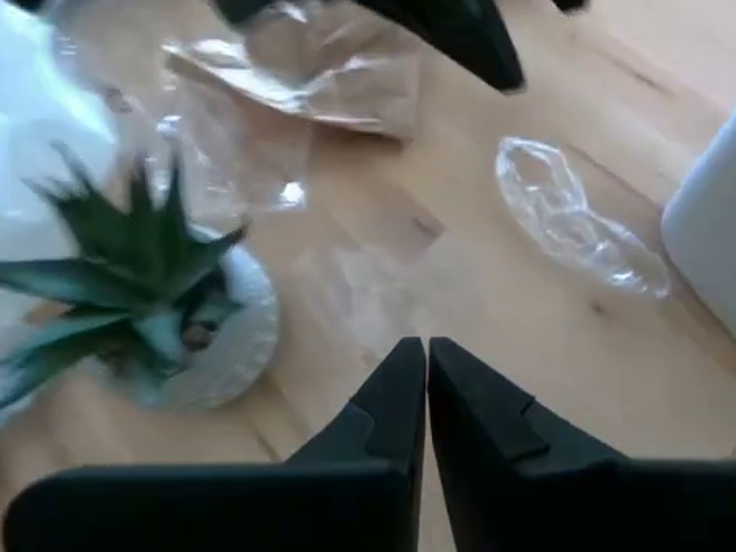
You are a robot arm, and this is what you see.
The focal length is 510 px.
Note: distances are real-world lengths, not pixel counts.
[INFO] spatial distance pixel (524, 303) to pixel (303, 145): 16.8cm
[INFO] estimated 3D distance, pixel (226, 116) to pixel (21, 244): 14.9cm
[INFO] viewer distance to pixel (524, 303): 27.4cm
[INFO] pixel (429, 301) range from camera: 28.2cm
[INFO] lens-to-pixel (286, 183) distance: 31.9cm
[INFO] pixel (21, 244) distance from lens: 24.3cm
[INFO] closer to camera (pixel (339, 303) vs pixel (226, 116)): Pixel (339, 303)
